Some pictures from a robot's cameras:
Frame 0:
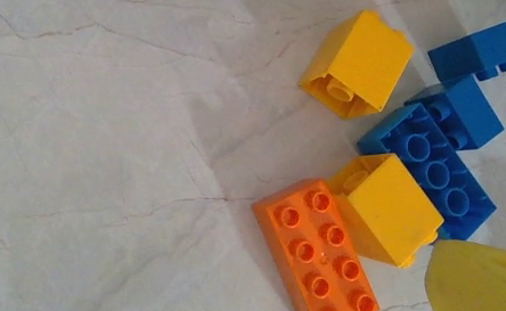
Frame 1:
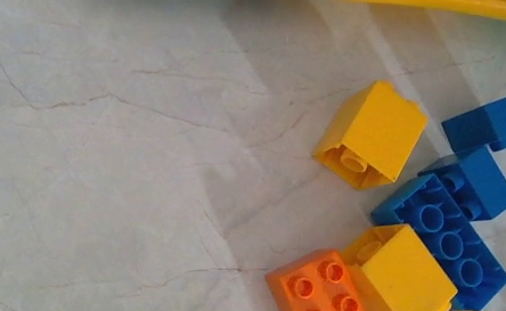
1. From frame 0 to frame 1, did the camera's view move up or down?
up
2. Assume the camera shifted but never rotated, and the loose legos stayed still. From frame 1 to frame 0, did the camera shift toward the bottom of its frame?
yes
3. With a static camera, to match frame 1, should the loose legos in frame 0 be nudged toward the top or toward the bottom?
toward the bottom
